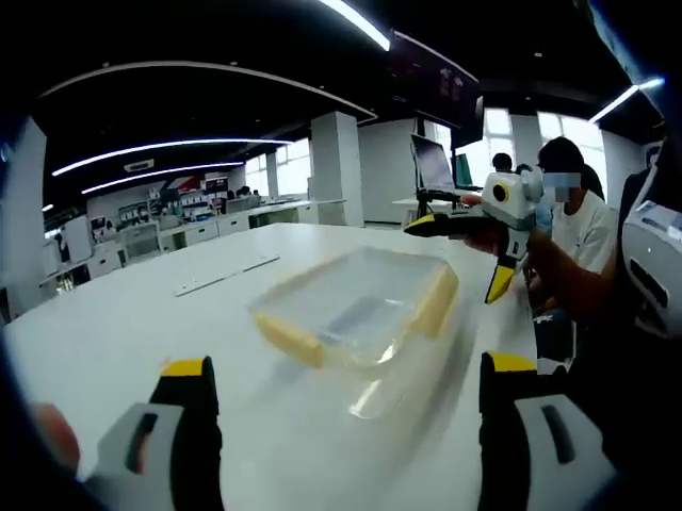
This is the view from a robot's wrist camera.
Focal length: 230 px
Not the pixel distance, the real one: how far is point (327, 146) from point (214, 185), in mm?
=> The direct distance between point (327, 146) and point (214, 185) works out to 2855mm.
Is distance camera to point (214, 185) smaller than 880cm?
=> yes
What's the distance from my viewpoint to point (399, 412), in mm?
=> The camera sees point (399, 412) at a depth of 148mm.
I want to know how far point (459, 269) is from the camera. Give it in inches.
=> Point (459, 269) lies at roughly 16.6in from the camera.
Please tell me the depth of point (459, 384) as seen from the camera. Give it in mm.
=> Point (459, 384) appears at a camera distance of 163mm.
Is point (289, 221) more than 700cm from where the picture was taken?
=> no
